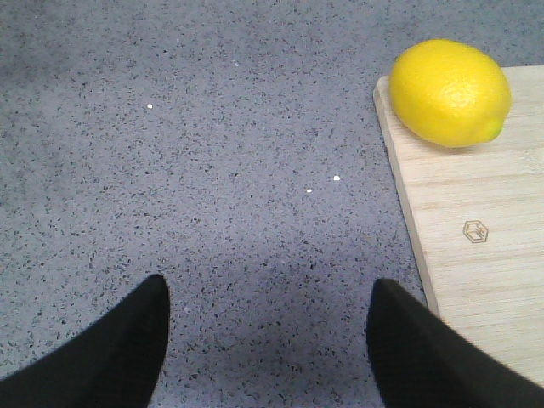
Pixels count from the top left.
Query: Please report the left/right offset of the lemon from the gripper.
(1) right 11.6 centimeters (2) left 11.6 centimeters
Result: (1)
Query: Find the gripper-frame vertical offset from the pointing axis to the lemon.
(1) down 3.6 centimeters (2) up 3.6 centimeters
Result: (2)
